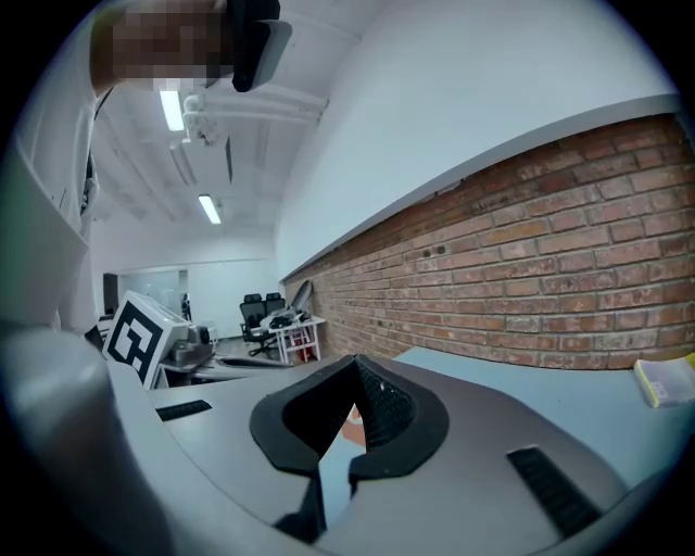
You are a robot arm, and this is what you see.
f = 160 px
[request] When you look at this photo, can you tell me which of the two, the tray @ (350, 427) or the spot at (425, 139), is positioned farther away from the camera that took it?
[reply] Comparing the spot at (425, 139) and the tray @ (350, 427), the more distant object is the spot at (425, 139).
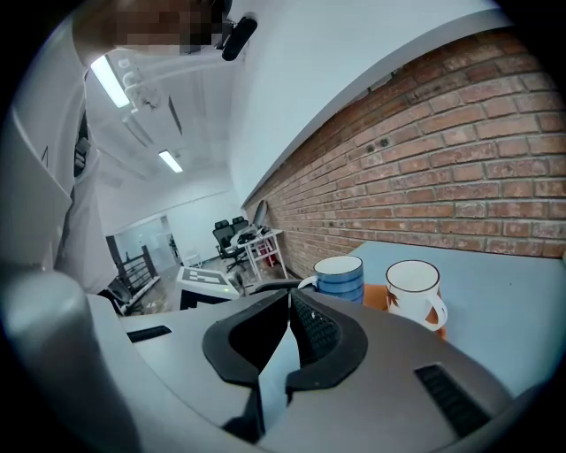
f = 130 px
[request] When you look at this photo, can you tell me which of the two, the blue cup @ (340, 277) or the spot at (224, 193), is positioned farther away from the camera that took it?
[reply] Comparing the spot at (224, 193) and the blue cup @ (340, 277), the more distant object is the spot at (224, 193).
